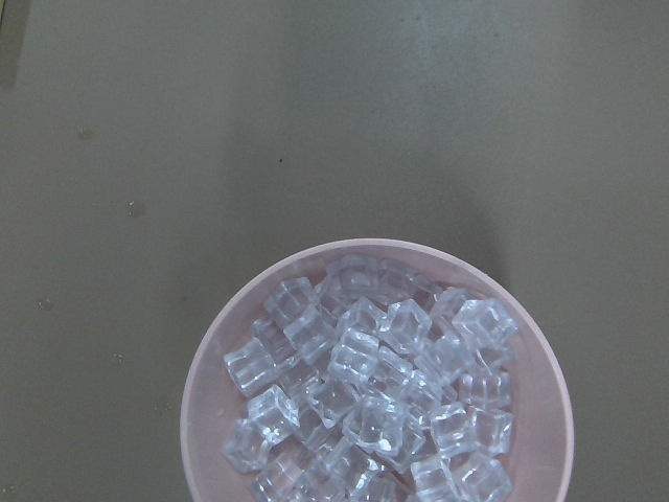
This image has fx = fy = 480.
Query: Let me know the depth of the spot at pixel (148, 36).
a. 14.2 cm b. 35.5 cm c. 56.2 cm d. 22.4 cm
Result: b. 35.5 cm
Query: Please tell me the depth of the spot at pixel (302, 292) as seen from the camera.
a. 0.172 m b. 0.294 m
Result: b. 0.294 m
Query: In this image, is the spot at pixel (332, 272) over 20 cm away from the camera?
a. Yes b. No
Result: a. Yes
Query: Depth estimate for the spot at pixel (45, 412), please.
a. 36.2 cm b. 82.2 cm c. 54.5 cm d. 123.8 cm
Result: a. 36.2 cm
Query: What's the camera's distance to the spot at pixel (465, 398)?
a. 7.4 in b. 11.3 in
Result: b. 11.3 in
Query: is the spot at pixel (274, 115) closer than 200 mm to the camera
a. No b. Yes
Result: a. No
